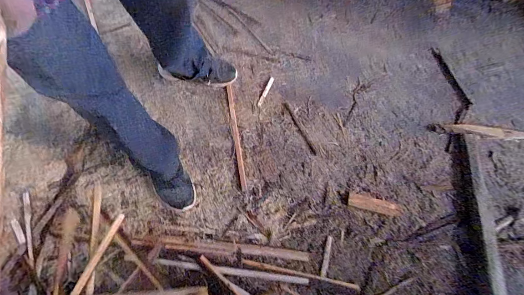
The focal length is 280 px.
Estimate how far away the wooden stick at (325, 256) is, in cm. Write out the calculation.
Edge pixels: (330, 235), (323, 276)
True size ≈ 11.9 cm
Size in pixels = sqrt((330 - 323)^2 + (276 - 235)^2) = 42 px
Depth = focal length * true size / size in pixels = 280 * 11.9 / 42 = 79.3 cm
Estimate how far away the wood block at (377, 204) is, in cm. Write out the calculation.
Edge pixels: (348, 197), (401, 211)
True size ≈ 16.6 cm
Size in pixels = sqrt((401 - 348)^2 + (211 - 197)^2) = 55 px
Depth = focal length * true size / size in pixels = 280 * 16.6 / 55 = 84.5 cm
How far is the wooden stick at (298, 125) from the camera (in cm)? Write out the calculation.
Edge pixels: (284, 102), (316, 155)
True size ≈ 21.2 cm
Size in pixels = sqrt((316 - 284)^2 + (155 - 102)^2) = 62 px
Depth = focal length * true size / size in pixels = 280 * 21.2 / 62 = 95.7 cm
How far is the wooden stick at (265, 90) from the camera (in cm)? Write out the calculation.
Edge pixels: (273, 77), (258, 106)
True size ≈ 12.1 cm
Size in pixels = sqrt((273 - 258)^2 + (106 - 77)^2) = 33 px
Depth = focal length * true size / size in pixels = 280 * 12.1 / 33 = 102.7 cm
